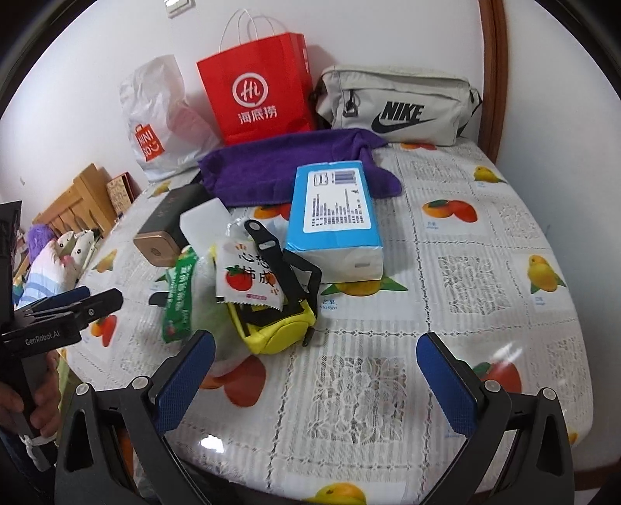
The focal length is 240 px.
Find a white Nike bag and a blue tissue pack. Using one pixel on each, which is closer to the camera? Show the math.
White Nike bag: pixel (421, 106), depth ~ 37.9 cm
Blue tissue pack: pixel (333, 232), depth ~ 21.8 cm
Depths: 21.8 < 37.9
Closer: blue tissue pack
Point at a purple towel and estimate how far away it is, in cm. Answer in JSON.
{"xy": [248, 174], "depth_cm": 43.6}
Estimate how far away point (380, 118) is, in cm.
41.4
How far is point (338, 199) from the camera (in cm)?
24.6
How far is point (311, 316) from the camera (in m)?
0.210
